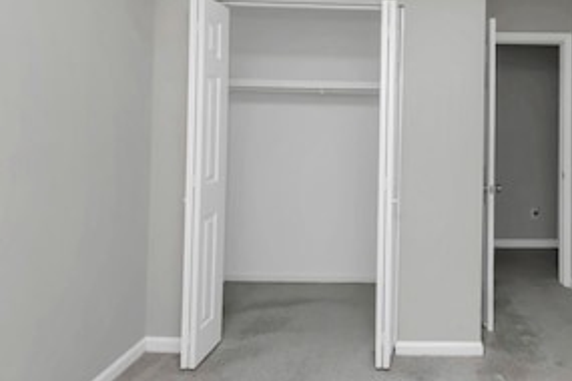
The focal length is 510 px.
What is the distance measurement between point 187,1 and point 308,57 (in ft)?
4.39

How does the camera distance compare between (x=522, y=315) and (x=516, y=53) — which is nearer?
(x=522, y=315)

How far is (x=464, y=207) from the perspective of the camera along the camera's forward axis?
10.3 feet

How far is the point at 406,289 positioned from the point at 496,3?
8.48 ft

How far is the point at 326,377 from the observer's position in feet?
10.2

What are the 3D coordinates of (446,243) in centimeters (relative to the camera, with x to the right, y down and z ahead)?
(102, 34, 319)

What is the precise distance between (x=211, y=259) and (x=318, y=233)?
1.44 m

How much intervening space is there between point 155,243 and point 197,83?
106cm

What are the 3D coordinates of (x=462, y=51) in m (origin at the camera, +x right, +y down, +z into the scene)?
(1.10, -0.87, 2.99)

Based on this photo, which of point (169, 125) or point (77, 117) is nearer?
point (77, 117)

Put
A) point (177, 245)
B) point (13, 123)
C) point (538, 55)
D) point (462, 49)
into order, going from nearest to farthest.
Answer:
point (13, 123)
point (462, 49)
point (177, 245)
point (538, 55)

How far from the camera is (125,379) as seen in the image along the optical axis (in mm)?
3345

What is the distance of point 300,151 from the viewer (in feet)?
15.1

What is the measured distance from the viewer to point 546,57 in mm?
5307

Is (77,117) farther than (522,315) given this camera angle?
No

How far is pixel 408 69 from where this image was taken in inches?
121

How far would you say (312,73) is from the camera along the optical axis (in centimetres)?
440

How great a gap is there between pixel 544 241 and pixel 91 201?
15.7ft

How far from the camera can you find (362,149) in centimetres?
446

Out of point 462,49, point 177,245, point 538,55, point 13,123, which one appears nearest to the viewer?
point 13,123

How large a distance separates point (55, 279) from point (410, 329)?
193 centimetres

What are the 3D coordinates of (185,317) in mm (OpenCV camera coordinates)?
(-502, 685, 3307)

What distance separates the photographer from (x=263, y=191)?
4.74 meters
